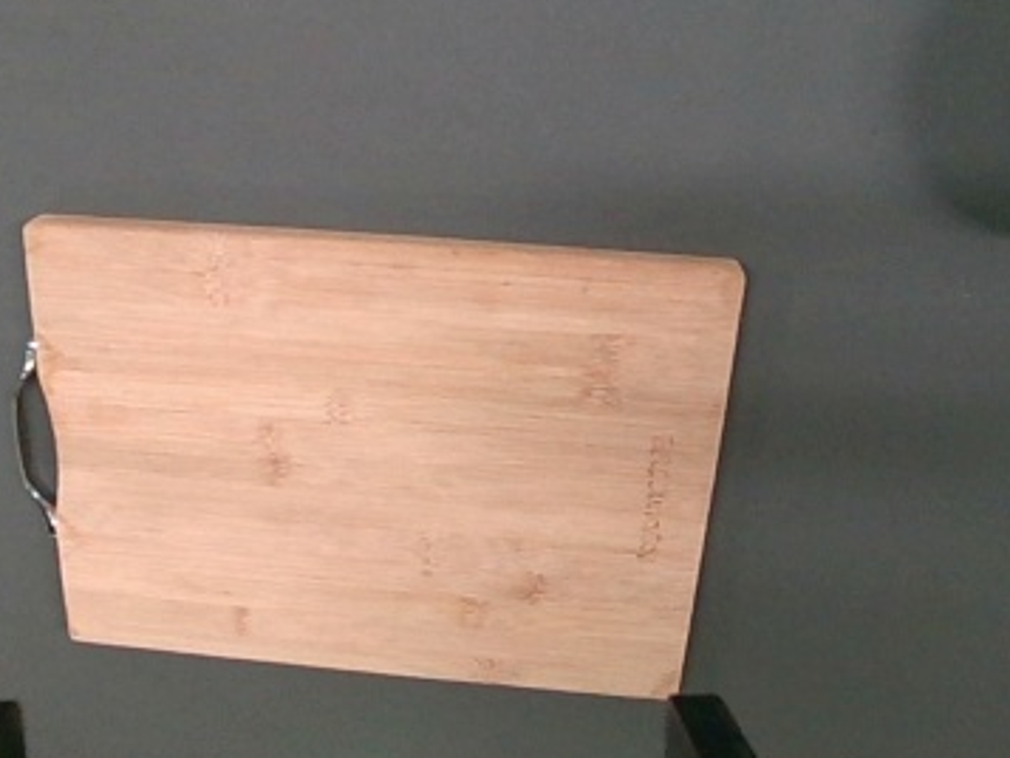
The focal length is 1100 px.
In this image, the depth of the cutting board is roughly 21.0 inches.
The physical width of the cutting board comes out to 12.8 inches.
